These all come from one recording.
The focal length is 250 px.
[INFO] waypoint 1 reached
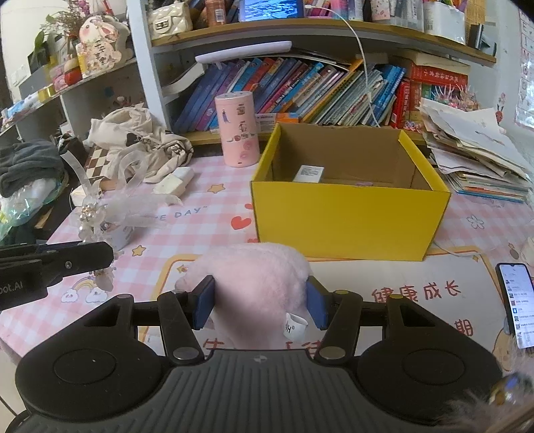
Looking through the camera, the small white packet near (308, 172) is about forty-one centimetres away.
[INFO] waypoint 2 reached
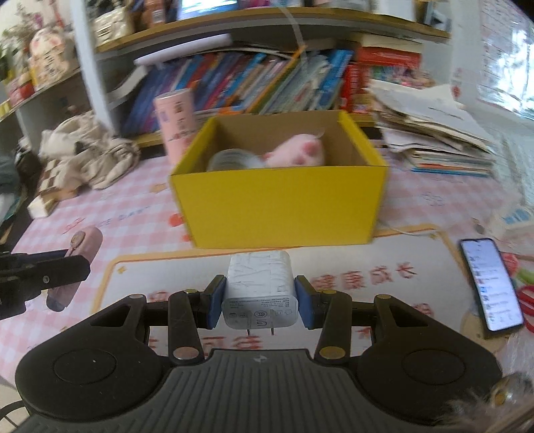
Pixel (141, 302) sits eight centimetres from the camera.
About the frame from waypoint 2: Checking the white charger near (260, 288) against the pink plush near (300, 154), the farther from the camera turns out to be the pink plush.
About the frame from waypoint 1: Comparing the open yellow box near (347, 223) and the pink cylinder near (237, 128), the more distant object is the pink cylinder.
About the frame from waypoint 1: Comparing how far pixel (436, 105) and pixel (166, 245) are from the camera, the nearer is pixel (166, 245).
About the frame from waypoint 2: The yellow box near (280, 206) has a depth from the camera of twenty-eight centimetres.
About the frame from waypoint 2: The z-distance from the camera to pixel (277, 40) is fifty-five centimetres.
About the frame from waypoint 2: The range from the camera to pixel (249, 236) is thirty-two centimetres.
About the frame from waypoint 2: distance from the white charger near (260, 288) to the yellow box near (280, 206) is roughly seventeen centimetres
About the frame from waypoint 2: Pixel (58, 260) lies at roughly twelve centimetres from the camera.
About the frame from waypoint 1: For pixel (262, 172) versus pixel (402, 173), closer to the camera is pixel (262, 172).
